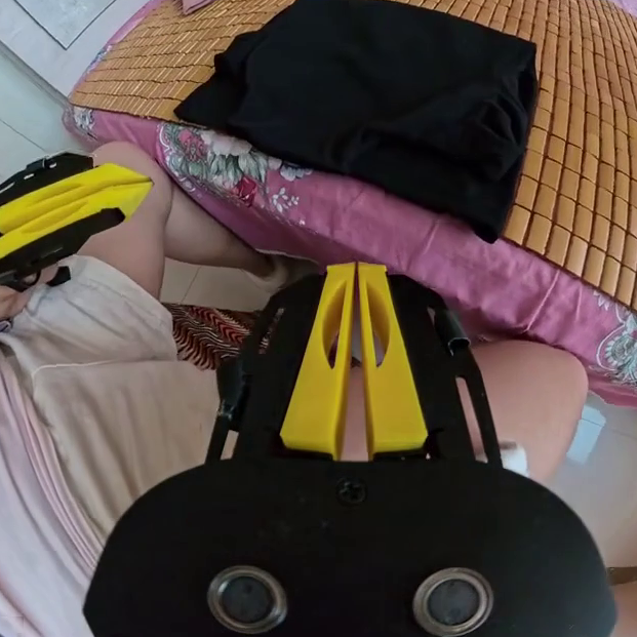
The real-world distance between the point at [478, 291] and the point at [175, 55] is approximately 64.2 cm.
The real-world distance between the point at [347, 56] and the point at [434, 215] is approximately 22.8 cm.
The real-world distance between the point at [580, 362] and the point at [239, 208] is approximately 44.1 cm.
